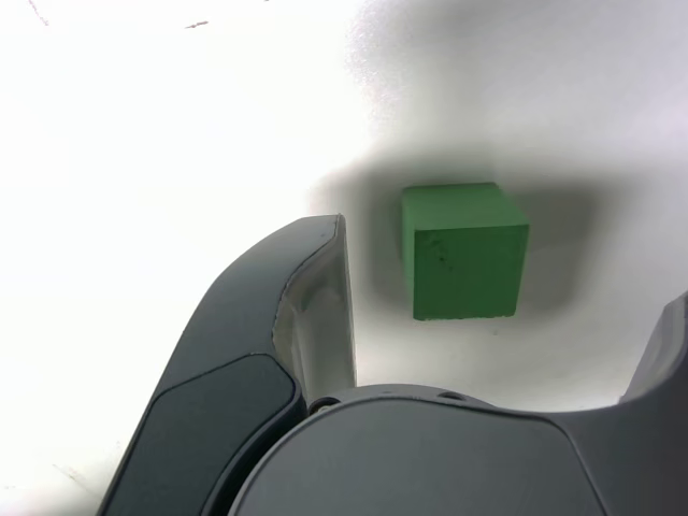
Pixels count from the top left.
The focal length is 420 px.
Is the camera more than 30 centimeters away from the green cube located at column 463, row 252? Answer: No
Not the pixel distance, the real one: how far is the green cube located at column 463, row 252 from point column 431, row 301 (centimeters)? Answer: Roughly 2.3 centimeters.
between point column 204, row 275 and point column 432, row 234 which is further from camera Answer: It would be point column 204, row 275.
